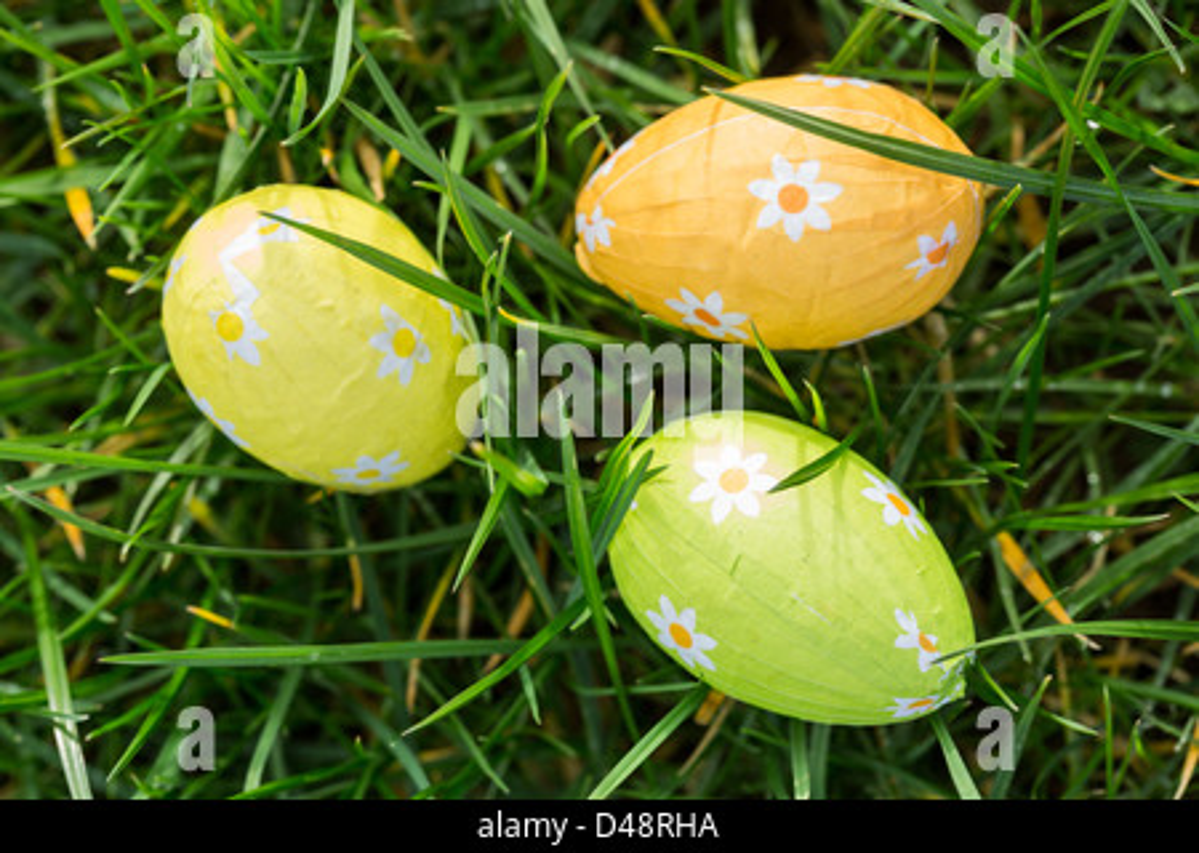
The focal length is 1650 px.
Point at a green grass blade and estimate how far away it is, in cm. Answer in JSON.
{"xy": [54, 667], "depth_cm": 26.7}
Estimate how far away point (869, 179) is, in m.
0.231
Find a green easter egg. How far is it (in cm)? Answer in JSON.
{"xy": [790, 574], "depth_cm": 22.9}
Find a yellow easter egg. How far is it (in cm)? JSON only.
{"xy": [779, 219], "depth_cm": 23.0}
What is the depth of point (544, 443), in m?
0.268
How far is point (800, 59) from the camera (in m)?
0.301
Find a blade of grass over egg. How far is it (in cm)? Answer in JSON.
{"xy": [390, 265], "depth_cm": 23.7}
